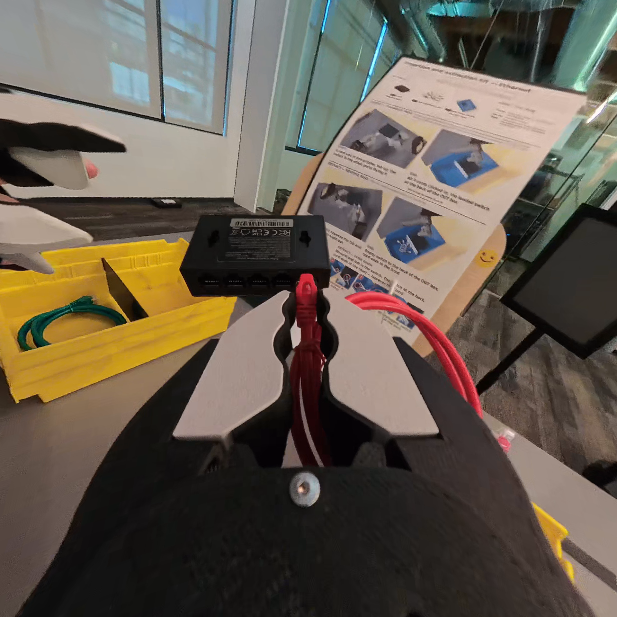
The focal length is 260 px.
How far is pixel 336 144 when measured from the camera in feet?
1.425

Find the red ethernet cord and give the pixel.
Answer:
[307, 337]

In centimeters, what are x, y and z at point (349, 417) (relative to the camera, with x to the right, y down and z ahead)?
(1.1, 2.9, 6.8)

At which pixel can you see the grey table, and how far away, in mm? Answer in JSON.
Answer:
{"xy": [67, 447], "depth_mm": 297}

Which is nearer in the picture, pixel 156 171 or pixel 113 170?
pixel 113 170

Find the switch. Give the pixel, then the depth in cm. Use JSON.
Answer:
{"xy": [257, 255], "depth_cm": 14.8}

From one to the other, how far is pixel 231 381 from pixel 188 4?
3590 mm

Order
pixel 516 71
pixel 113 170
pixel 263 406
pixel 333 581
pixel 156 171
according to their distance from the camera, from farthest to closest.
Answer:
1. pixel 516 71
2. pixel 156 171
3. pixel 113 170
4. pixel 263 406
5. pixel 333 581

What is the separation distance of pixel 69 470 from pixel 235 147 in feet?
12.152

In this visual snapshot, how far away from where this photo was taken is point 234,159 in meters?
3.288

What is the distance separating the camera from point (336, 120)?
4490 mm

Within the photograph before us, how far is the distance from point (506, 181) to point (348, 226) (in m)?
0.215

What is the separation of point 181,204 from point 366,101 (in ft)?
9.775

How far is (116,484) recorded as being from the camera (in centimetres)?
5.4

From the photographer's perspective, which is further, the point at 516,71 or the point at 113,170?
the point at 516,71

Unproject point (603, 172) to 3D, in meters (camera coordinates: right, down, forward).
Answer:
(4.295, -1.984, 3.775)

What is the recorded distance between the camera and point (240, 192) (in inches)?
136.98

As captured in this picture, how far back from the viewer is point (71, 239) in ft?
0.430

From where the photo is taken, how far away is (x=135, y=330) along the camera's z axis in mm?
346

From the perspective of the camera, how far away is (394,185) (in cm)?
39.2

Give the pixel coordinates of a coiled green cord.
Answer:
(67, 320)
